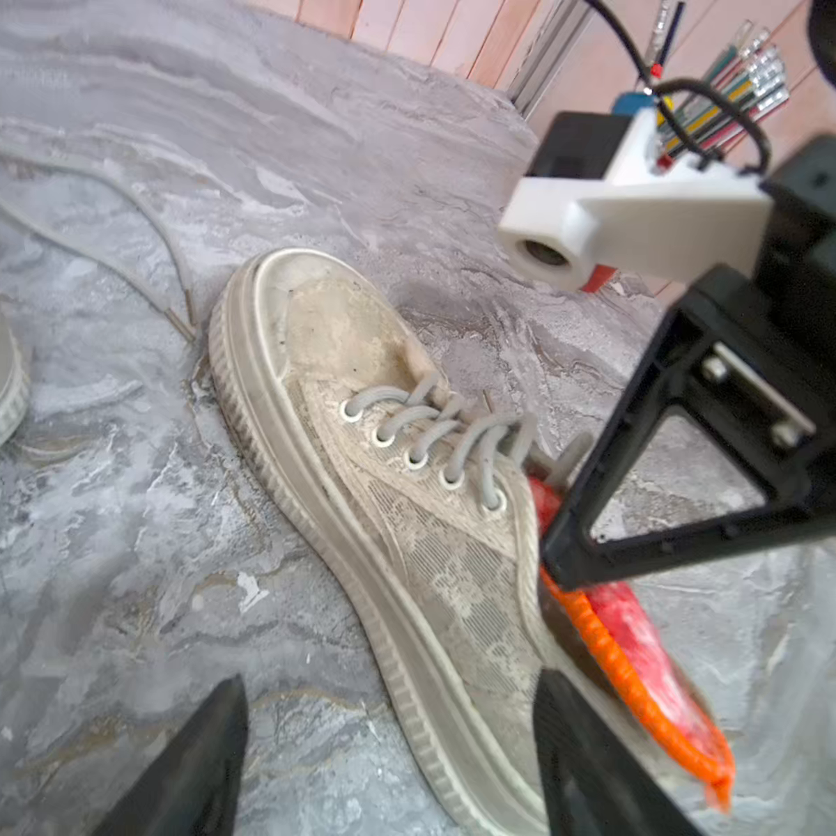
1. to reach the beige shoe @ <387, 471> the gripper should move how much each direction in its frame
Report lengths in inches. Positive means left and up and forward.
(+0.0, +0.0, +3.1)
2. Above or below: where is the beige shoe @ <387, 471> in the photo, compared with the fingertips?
above
